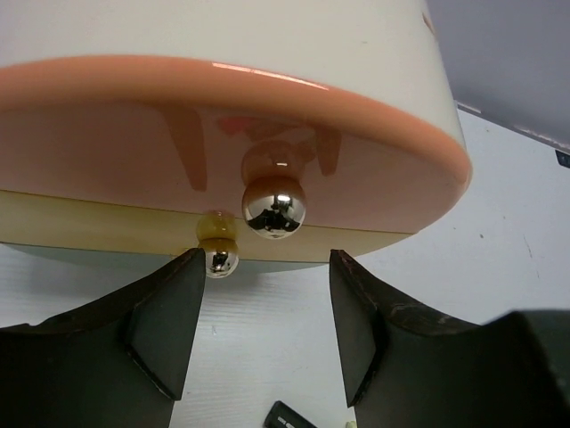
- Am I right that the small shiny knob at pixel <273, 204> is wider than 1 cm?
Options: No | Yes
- Yes
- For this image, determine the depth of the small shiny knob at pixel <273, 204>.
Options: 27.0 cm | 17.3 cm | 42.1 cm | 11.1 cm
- 11.1 cm
